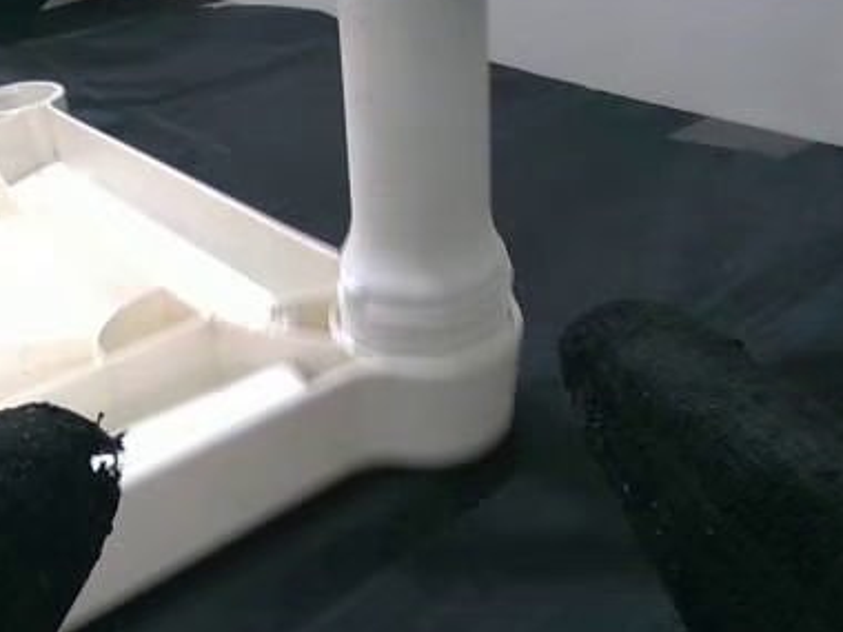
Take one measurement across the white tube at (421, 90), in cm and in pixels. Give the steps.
Real size ≈ 3.2 cm
Edge pixels: (345, 92), (490, 89)
Size in the image = √((490 − 345)² + (92 − 89)²) = 145 px
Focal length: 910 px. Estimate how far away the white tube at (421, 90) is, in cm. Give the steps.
Distance from the camera = focal length × real size ÷ size in the image = 910 × 3.2 ÷ 145 = 20.1 cm
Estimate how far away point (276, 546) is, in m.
0.215
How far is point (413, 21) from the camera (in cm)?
18.2
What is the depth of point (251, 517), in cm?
21.6
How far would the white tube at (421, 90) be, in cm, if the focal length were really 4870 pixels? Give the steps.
Distance from the camera = focal length × real size ÷ size in the image = 4870 × 3.2 ÷ 145 = 107.5 cm
